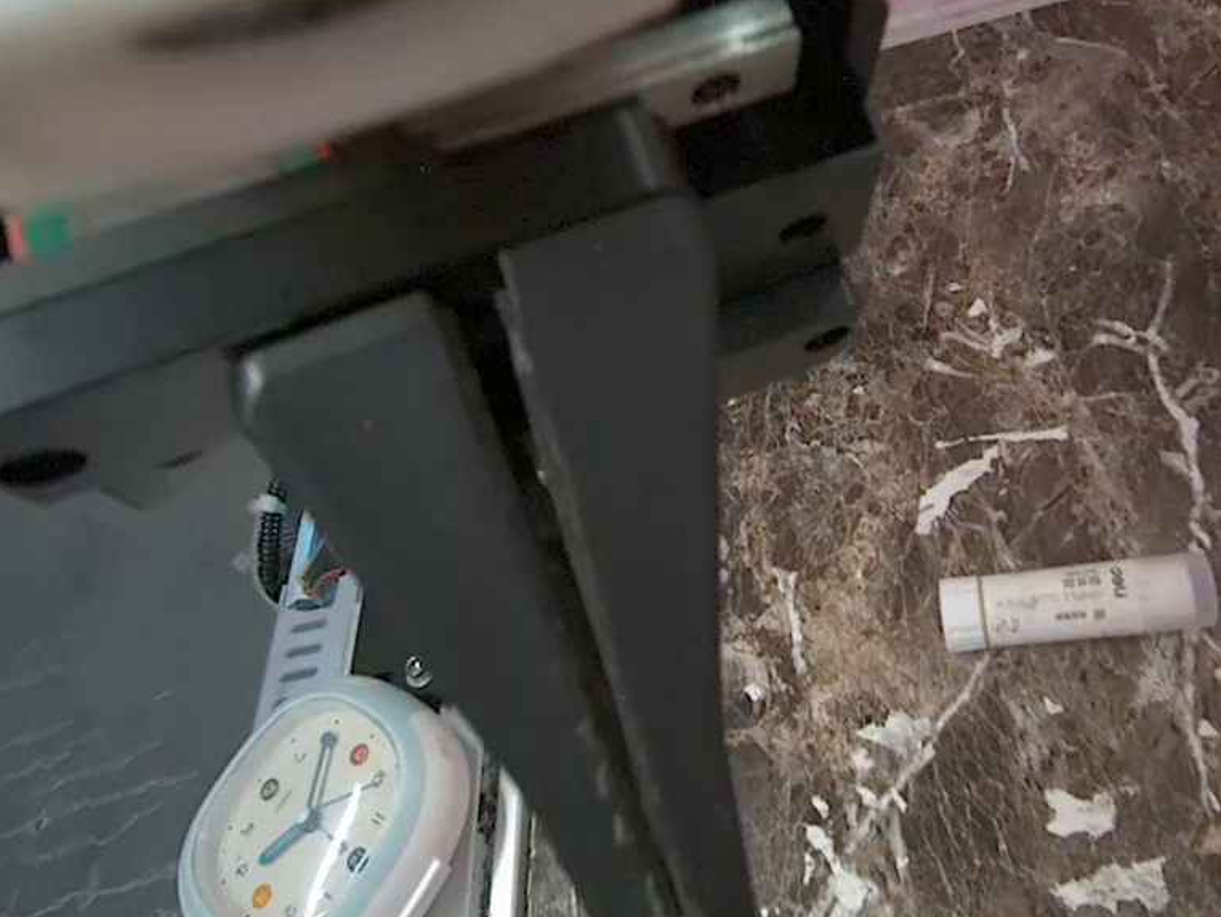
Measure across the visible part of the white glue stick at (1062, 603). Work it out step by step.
Actual size ≈ 9.7 cm
Edge pixels: (941, 616), (1215, 589)
Size in pixels = √((1215 − 941)² + (616 − 589)²) = 275 px
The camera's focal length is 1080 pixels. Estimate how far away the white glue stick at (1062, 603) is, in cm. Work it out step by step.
Distance from the camera = focal length × actual size / size in pixels = 1080 × 9.7 / 275 = 38.1 cm
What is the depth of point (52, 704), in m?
0.505
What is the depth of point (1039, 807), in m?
0.376
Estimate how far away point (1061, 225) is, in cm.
52.3
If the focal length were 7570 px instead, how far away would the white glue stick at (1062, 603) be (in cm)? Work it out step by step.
Distance from the camera = focal length × actual size / size in pixels = 7570 × 9.7 / 275 = 267.0 cm
